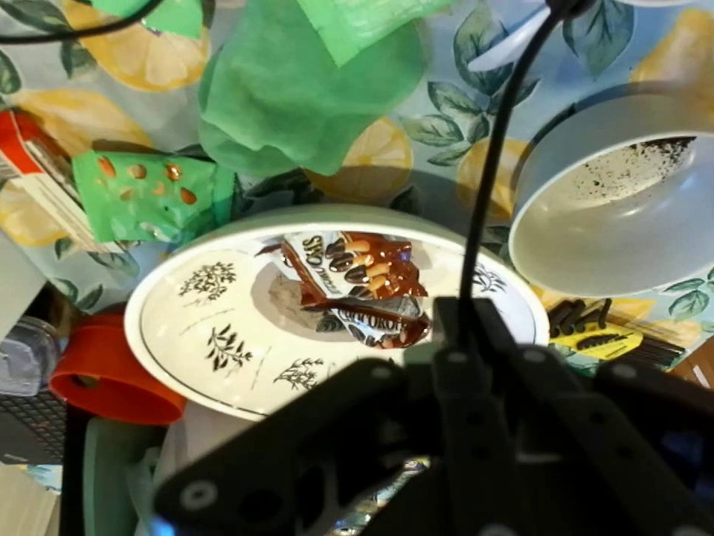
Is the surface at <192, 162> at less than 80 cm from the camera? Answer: yes
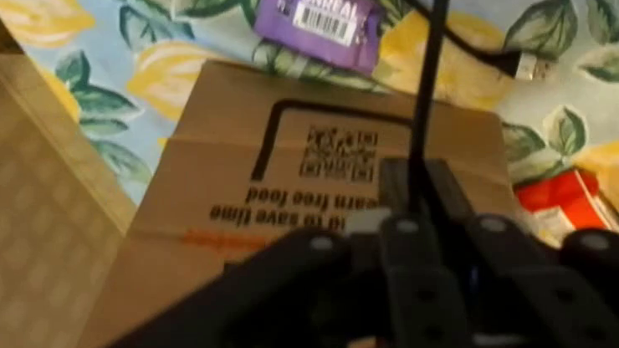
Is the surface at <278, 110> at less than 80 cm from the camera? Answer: yes
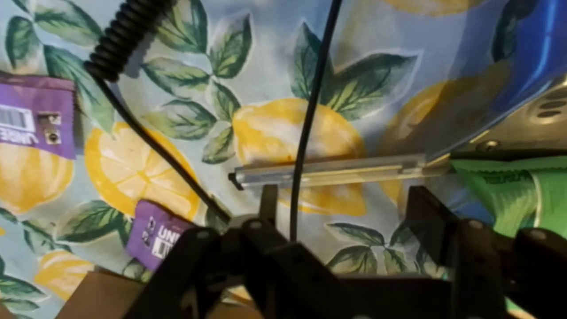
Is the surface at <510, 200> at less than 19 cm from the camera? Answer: yes
